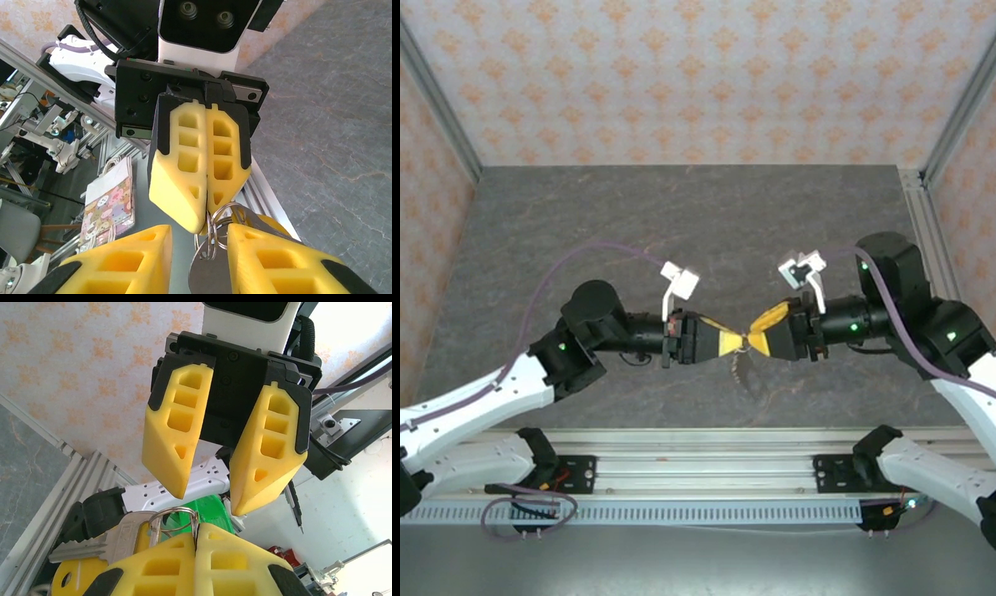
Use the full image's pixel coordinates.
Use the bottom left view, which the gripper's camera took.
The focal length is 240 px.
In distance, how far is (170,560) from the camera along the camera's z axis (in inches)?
2.77

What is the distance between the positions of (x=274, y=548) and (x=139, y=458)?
3964 mm

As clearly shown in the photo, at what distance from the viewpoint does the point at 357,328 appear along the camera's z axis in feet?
1.997

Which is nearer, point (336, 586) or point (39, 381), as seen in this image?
point (39, 381)

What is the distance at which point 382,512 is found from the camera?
3.814 metres

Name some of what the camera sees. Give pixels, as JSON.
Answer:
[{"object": "keyring", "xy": [173, 512]}]

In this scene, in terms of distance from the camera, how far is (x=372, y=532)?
4021 millimetres

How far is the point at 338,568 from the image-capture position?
256.1 cm

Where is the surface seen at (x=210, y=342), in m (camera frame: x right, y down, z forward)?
(0.010, -0.060, 0.136)

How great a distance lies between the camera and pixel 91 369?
59.6cm

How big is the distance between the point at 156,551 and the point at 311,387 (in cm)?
14.1

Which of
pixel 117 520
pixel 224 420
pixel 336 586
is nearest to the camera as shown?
pixel 224 420

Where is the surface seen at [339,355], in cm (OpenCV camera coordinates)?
(38.9, -25.1, 63.6)

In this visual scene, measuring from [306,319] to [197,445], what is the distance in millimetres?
547

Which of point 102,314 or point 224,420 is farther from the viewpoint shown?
point 102,314

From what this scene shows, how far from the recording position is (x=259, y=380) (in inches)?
5.67

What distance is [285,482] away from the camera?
0.108 m

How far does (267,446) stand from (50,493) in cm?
49.8
